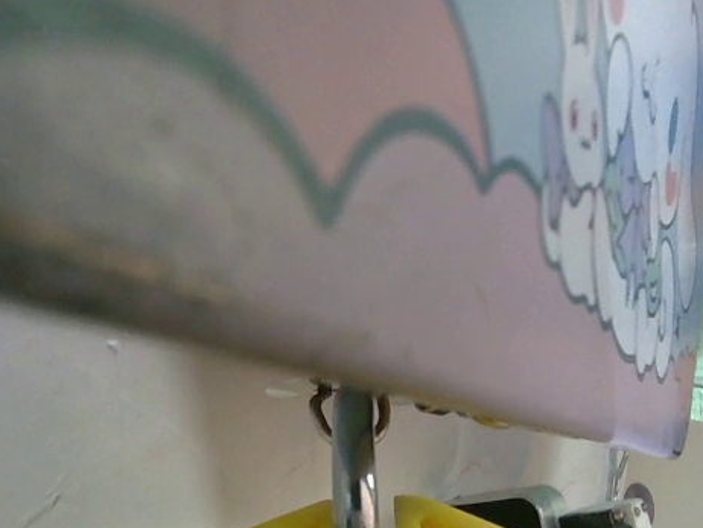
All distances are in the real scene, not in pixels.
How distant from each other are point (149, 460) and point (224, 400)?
19 millimetres

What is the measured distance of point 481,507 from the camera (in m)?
0.187

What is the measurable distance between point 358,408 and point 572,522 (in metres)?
0.138

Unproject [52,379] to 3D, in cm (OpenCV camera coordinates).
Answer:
(-4.5, 1.7, 8.9)

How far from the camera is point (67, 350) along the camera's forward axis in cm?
9.1

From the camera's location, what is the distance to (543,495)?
18.2cm

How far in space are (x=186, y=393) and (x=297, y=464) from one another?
0.041m

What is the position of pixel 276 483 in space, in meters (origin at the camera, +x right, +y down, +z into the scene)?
(-0.017, 0.050, 0.134)

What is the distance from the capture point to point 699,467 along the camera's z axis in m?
0.623

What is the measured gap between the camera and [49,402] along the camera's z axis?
0.089 m

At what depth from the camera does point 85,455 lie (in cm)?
9.4

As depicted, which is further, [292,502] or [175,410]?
[292,502]

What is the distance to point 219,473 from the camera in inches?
4.69

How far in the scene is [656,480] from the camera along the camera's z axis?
2.079ft

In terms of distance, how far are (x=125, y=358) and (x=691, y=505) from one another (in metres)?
0.686

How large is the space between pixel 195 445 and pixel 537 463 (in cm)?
24.9

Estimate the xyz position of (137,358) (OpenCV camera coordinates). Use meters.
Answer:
(-0.036, 0.016, 0.102)

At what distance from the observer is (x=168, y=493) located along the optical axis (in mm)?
108
